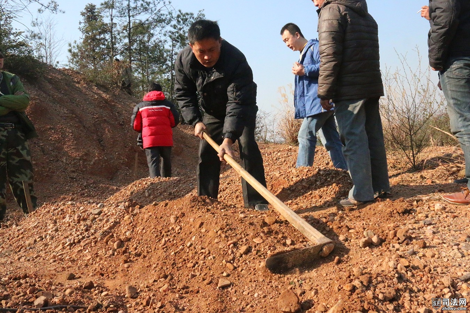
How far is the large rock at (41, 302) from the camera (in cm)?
224.3
